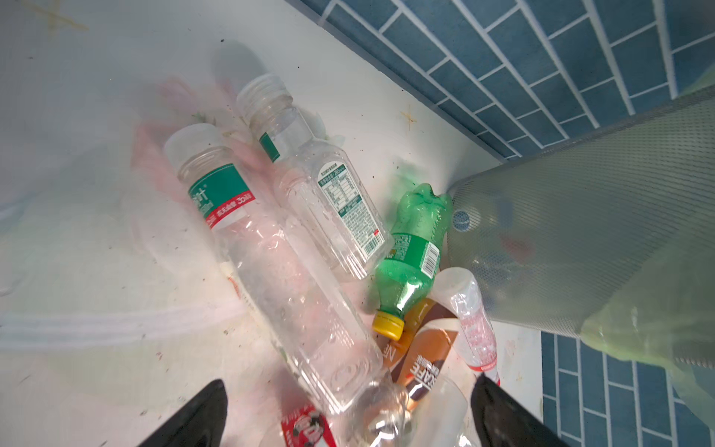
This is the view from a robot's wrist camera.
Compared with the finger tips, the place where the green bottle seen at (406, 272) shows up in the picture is higher.
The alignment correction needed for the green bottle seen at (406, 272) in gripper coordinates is 6.0 cm right and 4.8 cm down.
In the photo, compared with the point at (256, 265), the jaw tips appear lower.
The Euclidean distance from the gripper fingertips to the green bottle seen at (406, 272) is 16.8 cm.
